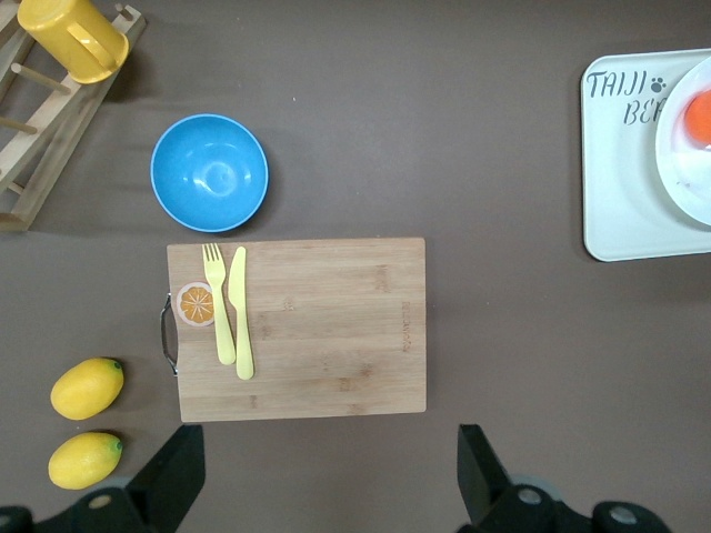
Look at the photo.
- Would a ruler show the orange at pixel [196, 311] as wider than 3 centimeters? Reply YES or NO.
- YES
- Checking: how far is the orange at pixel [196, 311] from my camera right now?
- 54.8 centimeters
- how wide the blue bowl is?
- 13.1 centimeters
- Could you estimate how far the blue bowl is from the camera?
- 52.9 centimeters
